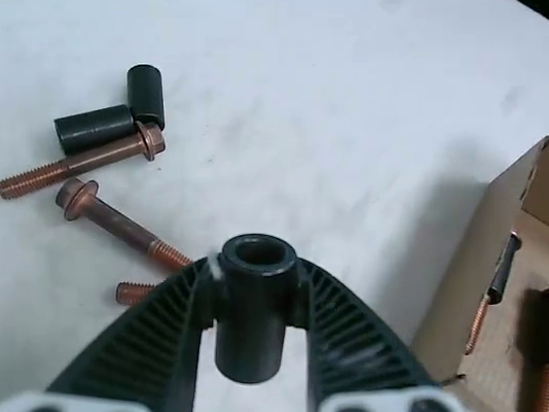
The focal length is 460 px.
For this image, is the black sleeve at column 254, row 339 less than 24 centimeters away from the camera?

yep

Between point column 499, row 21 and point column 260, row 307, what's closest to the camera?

point column 260, row 307

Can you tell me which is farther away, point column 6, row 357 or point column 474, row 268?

point column 474, row 268

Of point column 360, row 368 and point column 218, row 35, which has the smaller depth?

point column 360, row 368

